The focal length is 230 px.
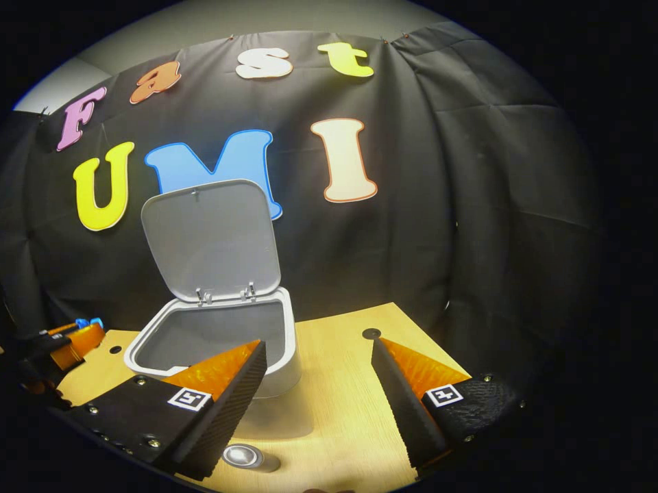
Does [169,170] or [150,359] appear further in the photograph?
[169,170]

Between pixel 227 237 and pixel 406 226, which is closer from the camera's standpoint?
pixel 227 237

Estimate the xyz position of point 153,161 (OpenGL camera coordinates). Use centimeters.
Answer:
(-47.0, 27.0, -40.9)

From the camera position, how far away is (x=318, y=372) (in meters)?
0.451

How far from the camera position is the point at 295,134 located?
1.758 ft

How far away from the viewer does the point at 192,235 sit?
273 millimetres

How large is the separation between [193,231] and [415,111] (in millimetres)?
818

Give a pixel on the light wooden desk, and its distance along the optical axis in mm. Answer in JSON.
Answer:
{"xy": [338, 404], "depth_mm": 340}

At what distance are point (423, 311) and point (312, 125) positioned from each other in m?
0.842

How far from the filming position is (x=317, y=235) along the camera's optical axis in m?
0.629

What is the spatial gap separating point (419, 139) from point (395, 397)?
2.643 ft

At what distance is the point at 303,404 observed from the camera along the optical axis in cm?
34.6

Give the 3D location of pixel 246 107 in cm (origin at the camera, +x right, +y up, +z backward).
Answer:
(-22.5, 44.7, -46.8)

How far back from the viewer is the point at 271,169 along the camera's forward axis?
21.16 inches

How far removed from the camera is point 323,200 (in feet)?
2.001

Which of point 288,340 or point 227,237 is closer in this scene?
point 288,340

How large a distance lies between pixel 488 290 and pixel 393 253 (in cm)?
38.6

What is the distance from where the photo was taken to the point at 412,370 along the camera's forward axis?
0.302 feet

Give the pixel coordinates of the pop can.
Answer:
(243, 456)
